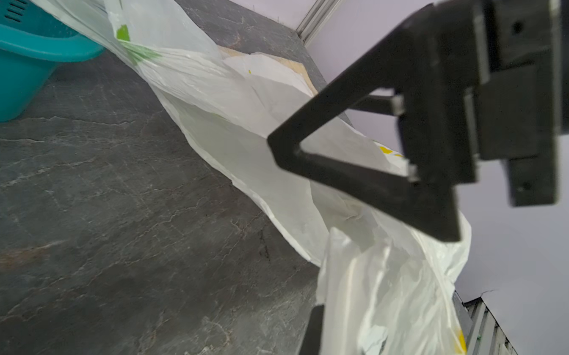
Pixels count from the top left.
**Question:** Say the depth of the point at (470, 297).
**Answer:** 553 mm

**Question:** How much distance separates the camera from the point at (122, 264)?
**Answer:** 230 mm

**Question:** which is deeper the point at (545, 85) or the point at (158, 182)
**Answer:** the point at (158, 182)

